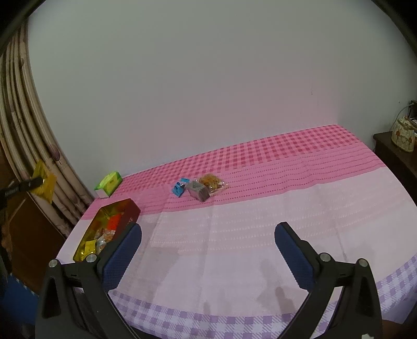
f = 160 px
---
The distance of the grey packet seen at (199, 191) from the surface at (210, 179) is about 0.061 meters.
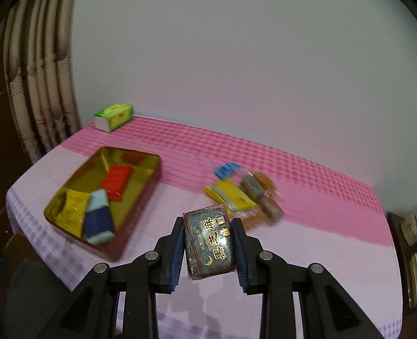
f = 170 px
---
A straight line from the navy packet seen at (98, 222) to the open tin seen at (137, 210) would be 0.080 meters long.
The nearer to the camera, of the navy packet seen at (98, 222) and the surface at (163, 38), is the navy packet seen at (98, 222).
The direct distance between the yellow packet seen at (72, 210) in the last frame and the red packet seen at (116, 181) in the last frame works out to 0.119 meters.
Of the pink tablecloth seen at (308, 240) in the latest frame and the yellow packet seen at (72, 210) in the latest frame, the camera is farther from the pink tablecloth.
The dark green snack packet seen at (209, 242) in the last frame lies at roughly 0.100 meters from the camera.
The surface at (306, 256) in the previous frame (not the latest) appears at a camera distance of 0.062 meters.
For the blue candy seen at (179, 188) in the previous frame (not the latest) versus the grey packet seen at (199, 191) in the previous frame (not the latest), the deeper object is the blue candy.
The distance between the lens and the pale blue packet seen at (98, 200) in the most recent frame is 0.285 meters.
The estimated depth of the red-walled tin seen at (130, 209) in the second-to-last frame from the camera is 0.424 meters.
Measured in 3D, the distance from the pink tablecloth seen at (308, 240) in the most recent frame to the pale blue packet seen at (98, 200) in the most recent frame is 0.425 meters.
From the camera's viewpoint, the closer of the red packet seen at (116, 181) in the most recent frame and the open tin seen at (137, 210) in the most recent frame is the open tin.
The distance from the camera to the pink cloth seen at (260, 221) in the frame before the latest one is 0.285 meters.
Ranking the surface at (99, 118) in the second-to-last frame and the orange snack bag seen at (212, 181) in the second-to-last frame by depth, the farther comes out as the surface at (99, 118) in the second-to-last frame.
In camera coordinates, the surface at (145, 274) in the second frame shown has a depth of 0.059 meters.
